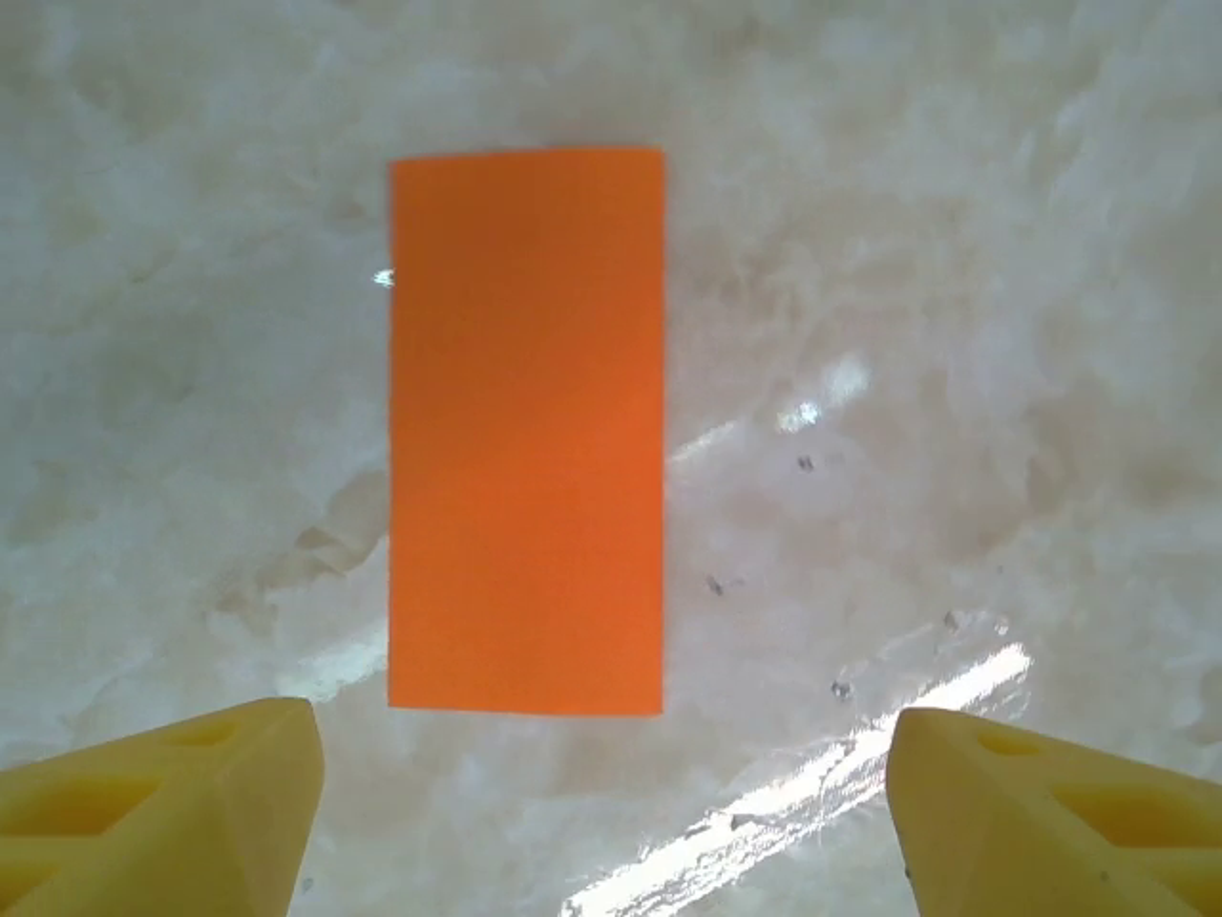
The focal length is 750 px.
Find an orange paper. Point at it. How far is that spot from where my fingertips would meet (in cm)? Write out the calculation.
Where the fingertips would meet: pixel (605, 739), depth: about 9.4 cm
Orange paper: pixel (527, 253), depth: about 26.3 cm
Ahead = object depth - fingertip depth = 26.3 - 9.4 = 16.9 cm
Right of the fingertips: about -2.6 cm
Down from the fingertips: about -10.8 cm
Distance = sqrt(ahead^2 + right^2 + down^2) = sqrt(16.9^2 + (-2.6)^2 + (-10.8)^2) = 20.2 cm
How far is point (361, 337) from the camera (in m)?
0.264
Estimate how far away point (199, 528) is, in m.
0.264
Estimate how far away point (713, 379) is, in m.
0.261
